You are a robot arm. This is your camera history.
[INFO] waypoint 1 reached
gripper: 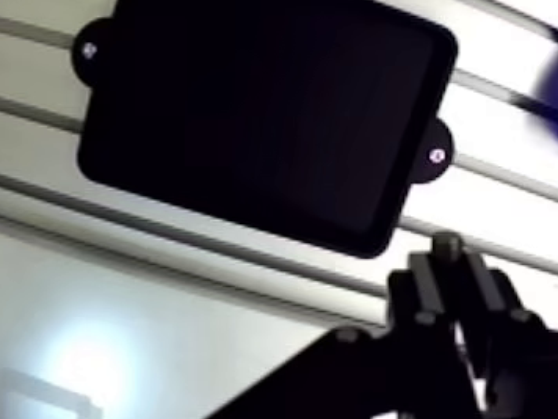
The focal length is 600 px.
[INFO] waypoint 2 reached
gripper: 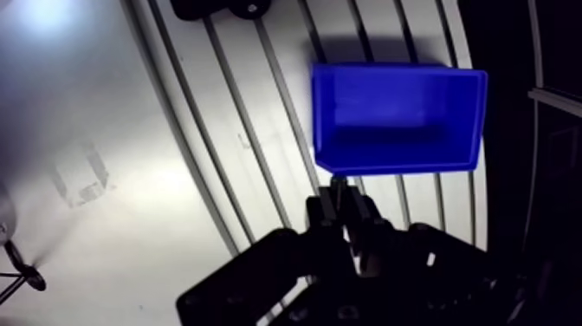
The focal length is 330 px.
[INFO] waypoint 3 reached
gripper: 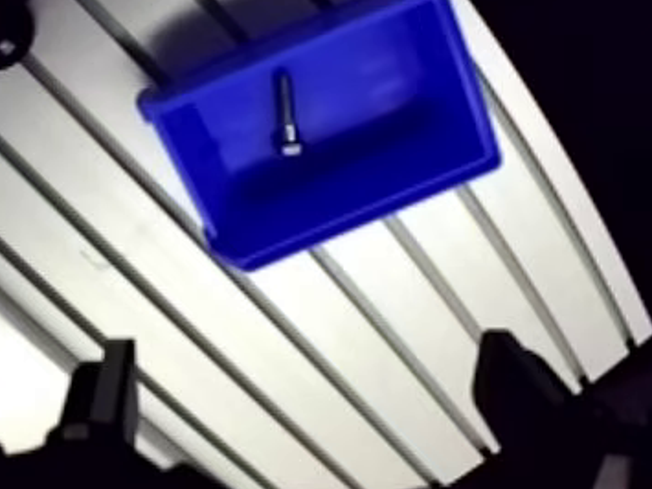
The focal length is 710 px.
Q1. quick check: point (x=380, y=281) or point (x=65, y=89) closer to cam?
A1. point (x=65, y=89)

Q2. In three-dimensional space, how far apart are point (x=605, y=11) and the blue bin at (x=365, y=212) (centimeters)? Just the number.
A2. 127.5

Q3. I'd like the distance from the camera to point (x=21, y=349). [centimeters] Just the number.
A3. 43.5

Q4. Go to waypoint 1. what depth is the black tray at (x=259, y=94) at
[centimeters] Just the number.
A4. 34.7

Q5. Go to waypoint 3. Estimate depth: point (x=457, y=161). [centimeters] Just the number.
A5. 38.0

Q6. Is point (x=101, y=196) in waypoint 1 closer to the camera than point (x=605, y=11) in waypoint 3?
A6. yes

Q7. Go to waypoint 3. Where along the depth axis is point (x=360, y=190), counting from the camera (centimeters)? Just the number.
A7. 39.1

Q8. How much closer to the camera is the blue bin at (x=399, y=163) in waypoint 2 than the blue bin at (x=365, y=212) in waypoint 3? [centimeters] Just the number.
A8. 6.4

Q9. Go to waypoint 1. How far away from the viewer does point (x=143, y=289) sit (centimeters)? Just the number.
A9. 38.3

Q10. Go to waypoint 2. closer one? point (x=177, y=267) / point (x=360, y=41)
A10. point (x=360, y=41)

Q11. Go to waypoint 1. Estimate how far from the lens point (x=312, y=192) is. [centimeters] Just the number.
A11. 36.3

